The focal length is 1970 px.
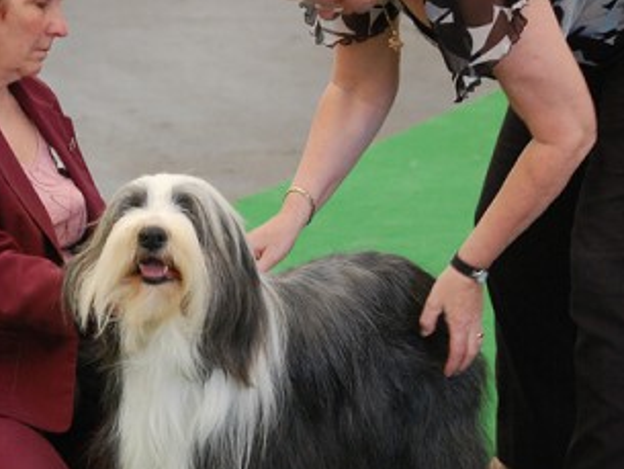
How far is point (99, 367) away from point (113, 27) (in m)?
5.86

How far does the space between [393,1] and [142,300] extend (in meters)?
0.74

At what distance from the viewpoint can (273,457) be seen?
123 inches

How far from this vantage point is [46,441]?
344 cm

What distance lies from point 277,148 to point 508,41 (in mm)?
4101

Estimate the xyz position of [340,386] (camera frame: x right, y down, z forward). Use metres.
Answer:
(0.05, 0.25, 3.25)

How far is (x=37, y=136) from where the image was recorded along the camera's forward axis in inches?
143

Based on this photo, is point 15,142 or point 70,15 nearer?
point 15,142

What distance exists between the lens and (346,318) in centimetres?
326

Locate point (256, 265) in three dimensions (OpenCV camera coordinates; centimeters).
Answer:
(-9, 5, 309)

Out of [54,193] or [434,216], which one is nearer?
[54,193]

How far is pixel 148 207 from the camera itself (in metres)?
2.94

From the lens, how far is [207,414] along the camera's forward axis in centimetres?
305

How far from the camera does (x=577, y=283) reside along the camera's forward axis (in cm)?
325

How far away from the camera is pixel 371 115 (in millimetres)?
3542

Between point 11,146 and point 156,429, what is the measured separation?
719 mm

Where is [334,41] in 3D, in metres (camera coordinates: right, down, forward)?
(0.04, -0.34, 3.53)

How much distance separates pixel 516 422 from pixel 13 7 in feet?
4.23

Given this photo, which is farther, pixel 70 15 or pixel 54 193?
pixel 70 15

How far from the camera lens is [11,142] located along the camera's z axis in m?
3.55

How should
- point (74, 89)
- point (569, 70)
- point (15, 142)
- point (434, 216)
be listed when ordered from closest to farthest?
1. point (569, 70)
2. point (15, 142)
3. point (434, 216)
4. point (74, 89)

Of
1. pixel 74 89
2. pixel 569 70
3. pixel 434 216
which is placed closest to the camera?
pixel 569 70

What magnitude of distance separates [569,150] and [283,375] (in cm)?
57
